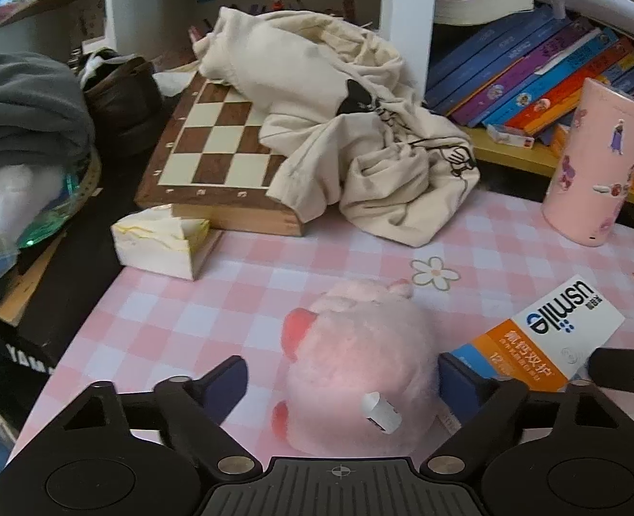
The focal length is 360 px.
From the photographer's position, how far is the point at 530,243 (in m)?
0.301

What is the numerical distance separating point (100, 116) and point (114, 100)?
2.1 centimetres

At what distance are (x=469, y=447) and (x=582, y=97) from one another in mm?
349

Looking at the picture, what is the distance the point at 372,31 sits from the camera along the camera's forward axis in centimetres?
31.0

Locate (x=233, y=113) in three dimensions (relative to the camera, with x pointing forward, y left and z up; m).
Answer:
(0.304, 0.077, 0.131)

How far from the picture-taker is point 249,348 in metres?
0.220

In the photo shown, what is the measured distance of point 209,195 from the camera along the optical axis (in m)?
0.272

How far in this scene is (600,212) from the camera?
0.892ft

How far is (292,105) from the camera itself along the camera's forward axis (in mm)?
262

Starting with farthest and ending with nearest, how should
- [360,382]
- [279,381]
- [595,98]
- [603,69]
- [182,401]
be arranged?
[603,69], [595,98], [279,381], [360,382], [182,401]

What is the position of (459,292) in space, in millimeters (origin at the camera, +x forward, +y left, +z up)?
(254, -107, -26)

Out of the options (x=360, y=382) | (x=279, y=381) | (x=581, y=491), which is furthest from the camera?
(x=279, y=381)

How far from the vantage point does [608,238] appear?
0.313 metres

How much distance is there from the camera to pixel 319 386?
0.124m

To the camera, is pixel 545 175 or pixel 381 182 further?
pixel 545 175

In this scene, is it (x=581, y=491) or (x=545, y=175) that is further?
(x=545, y=175)

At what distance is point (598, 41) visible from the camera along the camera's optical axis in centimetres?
28.2

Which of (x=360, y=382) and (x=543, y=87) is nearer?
(x=360, y=382)

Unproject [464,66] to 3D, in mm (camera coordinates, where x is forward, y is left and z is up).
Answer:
(368, -175, 237)

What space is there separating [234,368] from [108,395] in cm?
5.4

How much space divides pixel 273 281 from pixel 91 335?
14.6 centimetres

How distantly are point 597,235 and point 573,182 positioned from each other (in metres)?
0.065

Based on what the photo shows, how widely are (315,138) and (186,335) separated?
0.522 ft
